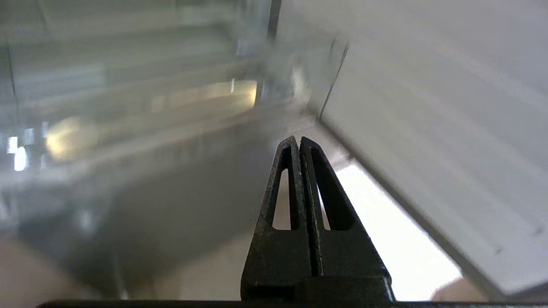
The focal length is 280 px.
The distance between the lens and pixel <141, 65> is 49.1 centimetres.
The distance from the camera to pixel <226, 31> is 56.4 centimetres.
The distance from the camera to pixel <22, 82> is 41.3 centimetres.
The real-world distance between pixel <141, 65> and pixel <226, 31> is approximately 18.2 centimetres.
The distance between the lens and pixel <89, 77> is 45.3 centimetres.
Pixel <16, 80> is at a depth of 41.1 centimetres.
